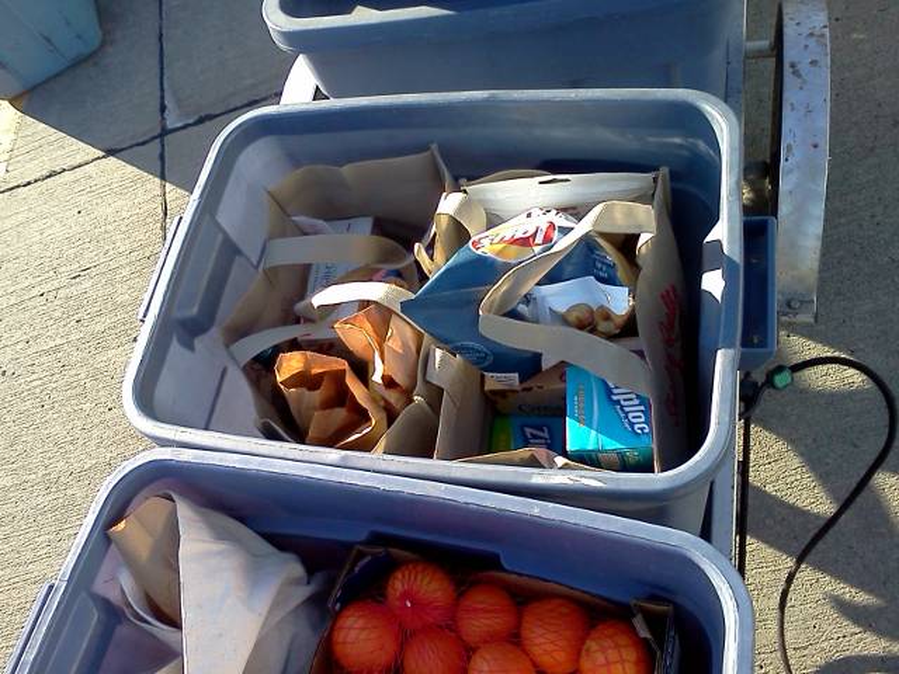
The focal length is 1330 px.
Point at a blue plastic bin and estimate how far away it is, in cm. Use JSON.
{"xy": [469, 145], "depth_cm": 155.0}
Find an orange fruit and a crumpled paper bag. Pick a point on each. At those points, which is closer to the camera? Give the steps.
Orange fruit: at (420, 596), depth ≈ 135.2 cm
Crumpled paper bag: at (329, 402), depth ≈ 151.9 cm
Compare the depths: 135.2 < 151.9
Closer to the camera: orange fruit
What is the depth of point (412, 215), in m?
1.662
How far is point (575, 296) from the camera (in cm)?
143.0
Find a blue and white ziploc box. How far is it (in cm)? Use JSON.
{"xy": [607, 424], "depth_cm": 136.6}
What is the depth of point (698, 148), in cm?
145.0
